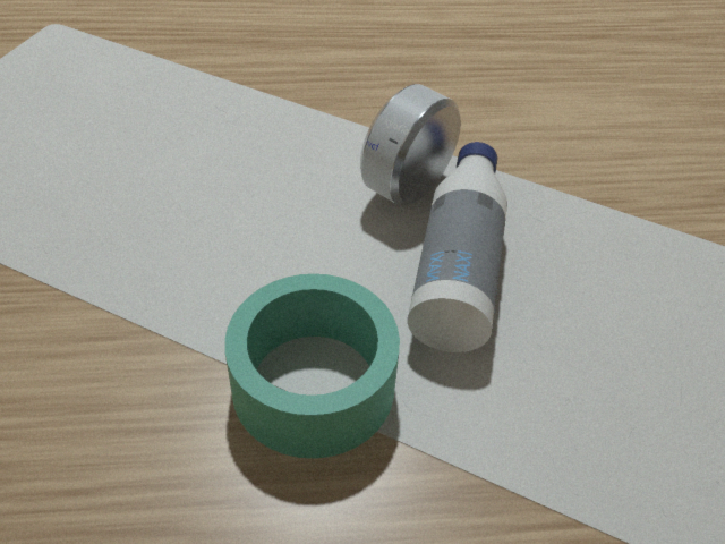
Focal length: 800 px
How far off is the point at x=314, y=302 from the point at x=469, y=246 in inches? approx. 4.1 inches
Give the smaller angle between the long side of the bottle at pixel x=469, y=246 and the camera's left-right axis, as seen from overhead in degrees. approx. 78 deg
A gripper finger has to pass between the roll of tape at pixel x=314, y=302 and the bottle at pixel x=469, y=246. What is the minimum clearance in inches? approx. 0.6 inches
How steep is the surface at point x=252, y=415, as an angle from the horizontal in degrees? approx. 90 deg
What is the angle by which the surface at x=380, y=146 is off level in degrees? approx. 61 deg
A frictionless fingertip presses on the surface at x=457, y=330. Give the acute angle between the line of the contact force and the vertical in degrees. approx. 90 deg
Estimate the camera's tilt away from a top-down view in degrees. approx. 42 deg
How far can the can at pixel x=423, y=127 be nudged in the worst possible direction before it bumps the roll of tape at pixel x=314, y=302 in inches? approx. 3.9 inches
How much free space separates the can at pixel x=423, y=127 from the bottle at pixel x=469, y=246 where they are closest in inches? approx. 0.2 inches
